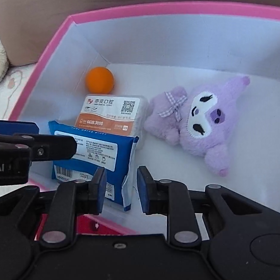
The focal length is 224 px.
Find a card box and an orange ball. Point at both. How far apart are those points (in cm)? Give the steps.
Card box: pixel (112, 114), depth ≈ 26.3 cm
Orange ball: pixel (100, 78), depth ≈ 29.9 cm
Gap across the image ≈ 5.3 cm
Depth gap = 29.9 − 26.3 = 3.6 cm
Total distance = √(gap across the image² + depth gap²) = √(5.3² + 3.6²) = 6.4 cm
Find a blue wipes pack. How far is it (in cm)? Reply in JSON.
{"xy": [96, 154], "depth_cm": 24.0}
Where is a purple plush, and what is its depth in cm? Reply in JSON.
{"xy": [199, 121], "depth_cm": 20.8}
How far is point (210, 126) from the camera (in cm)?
20.2
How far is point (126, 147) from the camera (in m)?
0.221
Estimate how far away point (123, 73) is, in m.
0.326
